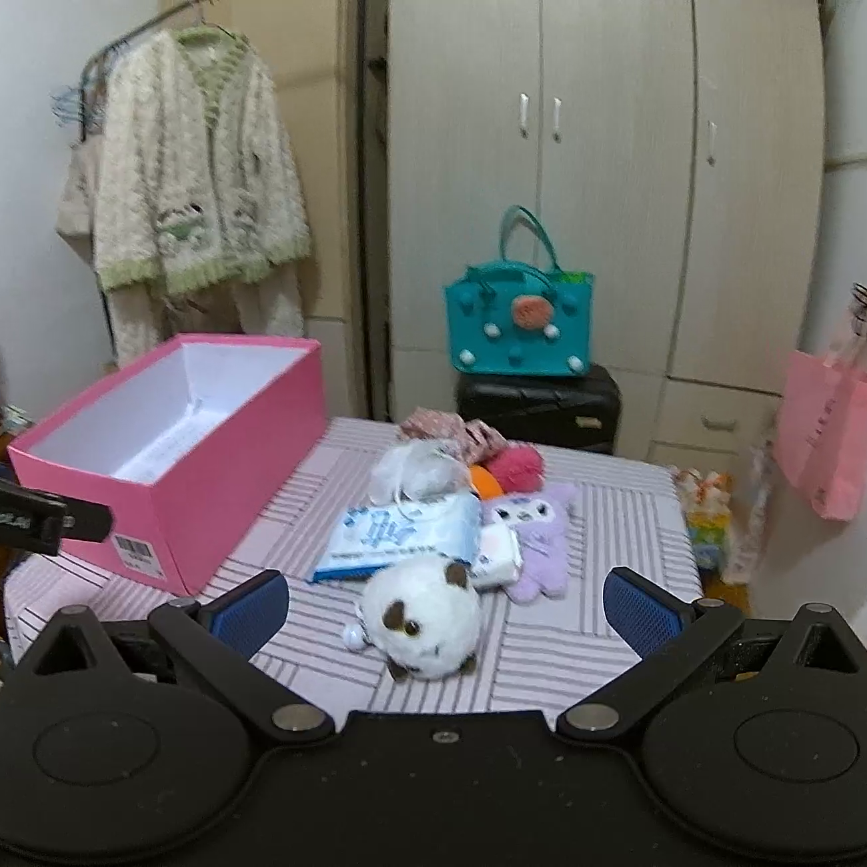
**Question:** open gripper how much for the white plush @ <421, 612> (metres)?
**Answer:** Edge to edge, the white plush @ <421, 612> spans 0.069 metres.

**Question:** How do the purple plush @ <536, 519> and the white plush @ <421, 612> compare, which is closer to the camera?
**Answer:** Looking at the purple plush @ <536, 519> and the white plush @ <421, 612>, the camera sits closer to the white plush.

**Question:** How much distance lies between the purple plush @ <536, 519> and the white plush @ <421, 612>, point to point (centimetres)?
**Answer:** The distance of the purple plush @ <536, 519> from the white plush @ <421, 612> is about 14.8 centimetres.

